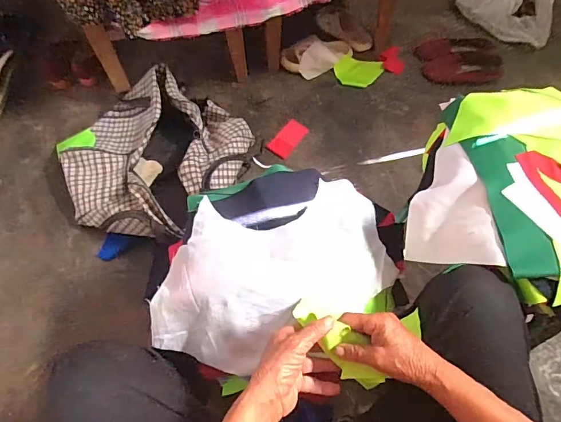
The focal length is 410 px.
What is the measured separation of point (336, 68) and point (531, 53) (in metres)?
0.657

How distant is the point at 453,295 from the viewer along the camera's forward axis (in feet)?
1.720

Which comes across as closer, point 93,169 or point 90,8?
point 90,8

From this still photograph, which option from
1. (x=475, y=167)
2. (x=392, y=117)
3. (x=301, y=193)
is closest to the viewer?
(x=475, y=167)

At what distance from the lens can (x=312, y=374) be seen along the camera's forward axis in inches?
19.97

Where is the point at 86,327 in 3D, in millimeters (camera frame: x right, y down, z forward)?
(-443, 265, 929)

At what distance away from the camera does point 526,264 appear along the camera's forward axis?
0.515 meters

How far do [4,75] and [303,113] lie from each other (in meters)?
0.864

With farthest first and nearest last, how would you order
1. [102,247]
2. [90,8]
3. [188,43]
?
[188,43]
[102,247]
[90,8]

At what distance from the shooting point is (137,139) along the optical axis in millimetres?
1090

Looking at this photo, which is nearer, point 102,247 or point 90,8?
point 90,8

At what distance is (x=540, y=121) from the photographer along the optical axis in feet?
2.020

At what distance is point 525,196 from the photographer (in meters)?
0.552

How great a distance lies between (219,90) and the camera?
1186 millimetres

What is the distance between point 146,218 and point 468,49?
42.47 inches

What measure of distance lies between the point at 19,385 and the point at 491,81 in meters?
1.512

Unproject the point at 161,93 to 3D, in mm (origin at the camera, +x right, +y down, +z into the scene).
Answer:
(-328, -324, 1127)

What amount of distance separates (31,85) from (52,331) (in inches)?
28.44

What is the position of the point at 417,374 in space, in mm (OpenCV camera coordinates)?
(148, 177, 442)

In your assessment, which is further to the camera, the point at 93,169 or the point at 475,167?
the point at 93,169

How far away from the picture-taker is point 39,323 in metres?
0.938

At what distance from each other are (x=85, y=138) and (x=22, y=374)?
23.36 inches

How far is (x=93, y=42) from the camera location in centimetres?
103.8
